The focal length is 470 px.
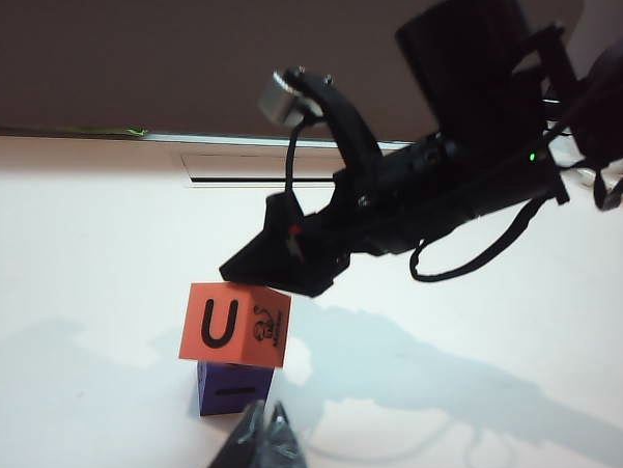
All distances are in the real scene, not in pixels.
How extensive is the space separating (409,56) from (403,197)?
2.94 inches

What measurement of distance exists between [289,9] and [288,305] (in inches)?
20.68

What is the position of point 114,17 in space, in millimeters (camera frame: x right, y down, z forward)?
(-261, -288, 629)

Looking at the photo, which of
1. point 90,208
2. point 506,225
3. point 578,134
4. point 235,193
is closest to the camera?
point 578,134

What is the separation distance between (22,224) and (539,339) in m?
0.588

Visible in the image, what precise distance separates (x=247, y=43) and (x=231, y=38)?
0.024 meters

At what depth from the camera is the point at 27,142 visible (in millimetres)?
662

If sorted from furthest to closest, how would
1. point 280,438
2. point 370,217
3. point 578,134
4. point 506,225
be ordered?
1. point 506,225
2. point 370,217
3. point 578,134
4. point 280,438

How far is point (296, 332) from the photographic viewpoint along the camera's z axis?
18.36 inches

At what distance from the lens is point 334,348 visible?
1.506 ft

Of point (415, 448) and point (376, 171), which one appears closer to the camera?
point (376, 171)

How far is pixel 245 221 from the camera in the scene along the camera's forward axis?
0.616 meters

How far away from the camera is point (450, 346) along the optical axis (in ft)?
1.633

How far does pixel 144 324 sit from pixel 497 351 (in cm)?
36.2

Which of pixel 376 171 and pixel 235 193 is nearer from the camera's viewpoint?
pixel 376 171

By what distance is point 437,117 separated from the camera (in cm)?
25.0

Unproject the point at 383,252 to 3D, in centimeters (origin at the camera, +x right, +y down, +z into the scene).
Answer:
(4.5, 1.2, 29.4)

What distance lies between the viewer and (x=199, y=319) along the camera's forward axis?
328 millimetres

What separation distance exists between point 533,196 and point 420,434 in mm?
244

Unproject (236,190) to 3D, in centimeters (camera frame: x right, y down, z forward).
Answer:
(-10.8, -6.3, 67.9)

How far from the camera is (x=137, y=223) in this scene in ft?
1.839

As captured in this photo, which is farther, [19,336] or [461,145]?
[19,336]

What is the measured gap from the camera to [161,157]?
0.716 m
